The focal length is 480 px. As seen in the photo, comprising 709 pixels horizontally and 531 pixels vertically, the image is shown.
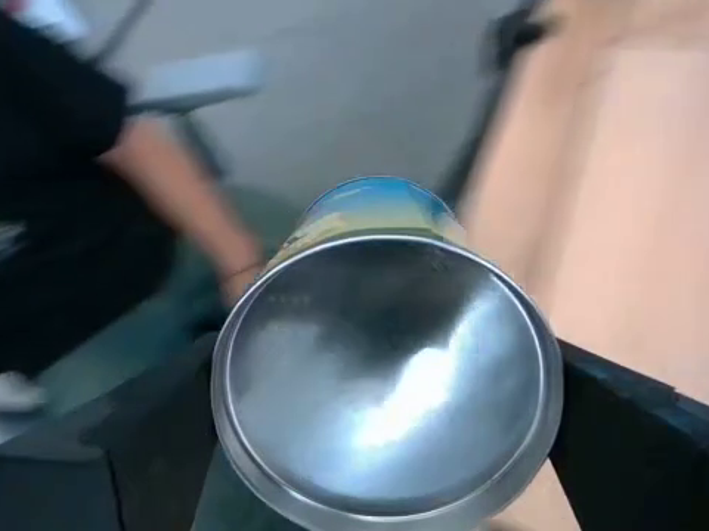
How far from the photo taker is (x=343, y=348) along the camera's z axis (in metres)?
0.098

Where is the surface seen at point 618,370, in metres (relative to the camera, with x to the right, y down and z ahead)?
(0.046, 0.019, 0.086)

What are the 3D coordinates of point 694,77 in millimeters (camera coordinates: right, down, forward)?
(271, -150, 391)

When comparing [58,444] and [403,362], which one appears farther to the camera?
[403,362]

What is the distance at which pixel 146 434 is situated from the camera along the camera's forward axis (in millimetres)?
66

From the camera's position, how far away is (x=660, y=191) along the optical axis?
361 mm

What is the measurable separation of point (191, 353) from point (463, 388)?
54mm

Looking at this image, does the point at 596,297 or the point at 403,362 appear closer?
the point at 403,362

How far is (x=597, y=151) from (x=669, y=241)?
3.48 inches

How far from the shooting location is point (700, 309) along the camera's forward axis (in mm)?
326

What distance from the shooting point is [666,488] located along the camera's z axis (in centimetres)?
6.7

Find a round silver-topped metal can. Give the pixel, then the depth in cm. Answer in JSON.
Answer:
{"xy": [384, 387], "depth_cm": 9.9}

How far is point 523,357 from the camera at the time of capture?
93 mm

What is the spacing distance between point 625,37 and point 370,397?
1.713 feet

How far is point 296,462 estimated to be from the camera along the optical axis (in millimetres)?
100

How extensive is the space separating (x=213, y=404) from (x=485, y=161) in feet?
1.349

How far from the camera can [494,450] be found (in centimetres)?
9.7

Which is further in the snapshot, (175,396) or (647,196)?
(647,196)
